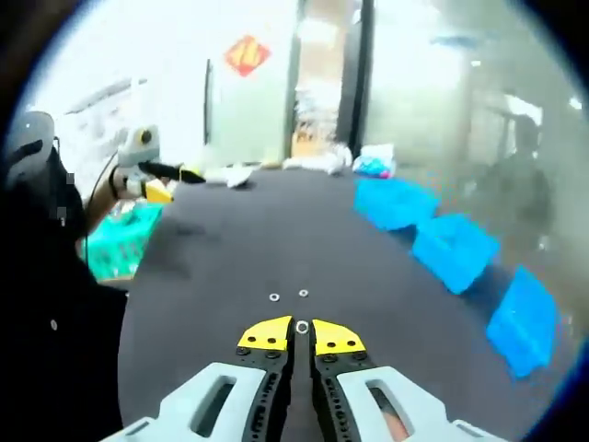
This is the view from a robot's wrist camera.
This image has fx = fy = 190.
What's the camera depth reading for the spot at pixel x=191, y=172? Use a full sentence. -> The distance from the camera to the spot at pixel x=191, y=172 is 27.1 centimetres.
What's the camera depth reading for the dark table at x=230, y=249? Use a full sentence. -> The distance from the camera to the dark table at x=230, y=249 is 25.9 centimetres.
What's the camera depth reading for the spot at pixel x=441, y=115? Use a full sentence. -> The distance from the camera to the spot at pixel x=441, y=115 is 39.3 centimetres.
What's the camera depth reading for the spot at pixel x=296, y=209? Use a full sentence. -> The distance from the camera to the spot at pixel x=296, y=209 is 37.1 centimetres.
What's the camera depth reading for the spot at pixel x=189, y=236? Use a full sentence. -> The distance from the camera to the spot at pixel x=189, y=236 is 27.3 centimetres.
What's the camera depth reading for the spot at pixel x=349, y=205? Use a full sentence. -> The distance from the camera to the spot at pixel x=349, y=205 is 40.4 centimetres.
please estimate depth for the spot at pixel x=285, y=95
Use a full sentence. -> The distance between the lens and the spot at pixel x=285, y=95 is 138.6 centimetres.
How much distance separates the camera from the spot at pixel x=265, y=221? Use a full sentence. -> Seen from the camera, the spot at pixel x=265, y=221 lies at a depth of 32.6 centimetres.
